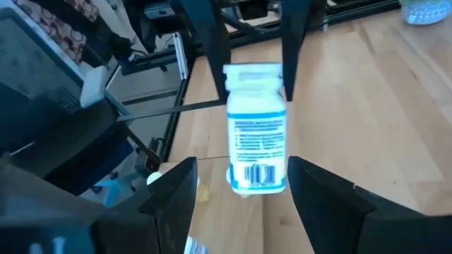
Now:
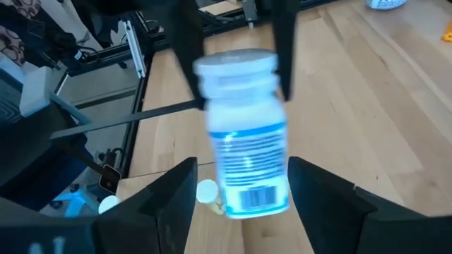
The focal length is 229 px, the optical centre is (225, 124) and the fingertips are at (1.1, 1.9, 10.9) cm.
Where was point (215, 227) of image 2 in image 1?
[239, 212]
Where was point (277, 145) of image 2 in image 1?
[278, 129]
